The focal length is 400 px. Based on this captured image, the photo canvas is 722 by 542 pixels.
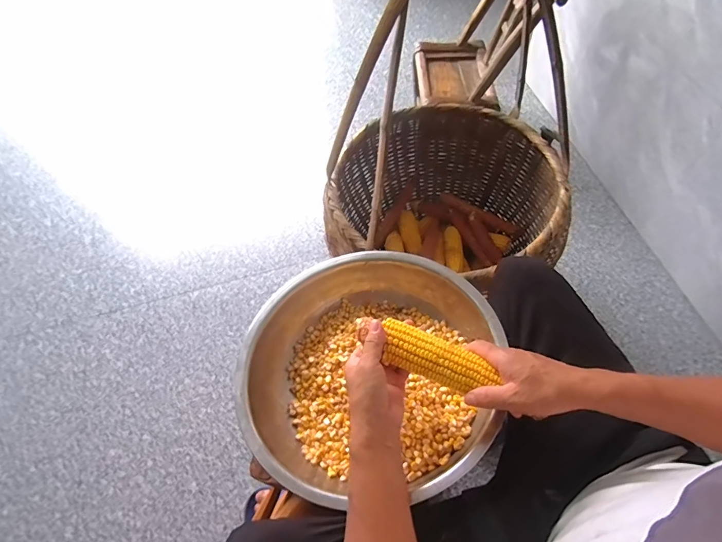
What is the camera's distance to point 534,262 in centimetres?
59.3

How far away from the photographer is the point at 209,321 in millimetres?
1100

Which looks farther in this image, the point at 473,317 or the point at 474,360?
the point at 473,317

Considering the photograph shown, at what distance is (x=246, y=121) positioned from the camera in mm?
1560

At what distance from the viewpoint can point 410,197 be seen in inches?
44.42

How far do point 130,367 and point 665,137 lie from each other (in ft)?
4.68

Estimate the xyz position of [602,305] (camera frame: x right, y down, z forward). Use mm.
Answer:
(636, 92, 1016)

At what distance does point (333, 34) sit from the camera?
5.527ft

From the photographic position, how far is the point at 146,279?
1181 millimetres

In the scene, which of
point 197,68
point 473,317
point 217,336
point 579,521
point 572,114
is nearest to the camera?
point 579,521

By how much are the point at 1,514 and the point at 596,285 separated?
4.904 feet

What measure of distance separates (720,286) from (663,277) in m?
0.15

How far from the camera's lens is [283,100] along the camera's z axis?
1.57 meters

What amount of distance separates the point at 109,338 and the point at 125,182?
59.8cm

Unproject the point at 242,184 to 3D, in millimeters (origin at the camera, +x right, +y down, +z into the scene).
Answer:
(-388, -283, 1407)

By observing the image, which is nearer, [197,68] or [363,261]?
[363,261]

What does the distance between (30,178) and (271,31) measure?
102.9cm

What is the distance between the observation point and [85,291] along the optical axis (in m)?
1.18

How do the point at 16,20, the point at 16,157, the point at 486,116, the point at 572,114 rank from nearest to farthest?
the point at 486,116 → the point at 572,114 → the point at 16,157 → the point at 16,20

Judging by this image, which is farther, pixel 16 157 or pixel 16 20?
pixel 16 20

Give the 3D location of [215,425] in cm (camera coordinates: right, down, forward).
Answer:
(-34.1, 37.0, 96.2)

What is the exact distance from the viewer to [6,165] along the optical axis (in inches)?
57.03

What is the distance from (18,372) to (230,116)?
40.94 inches
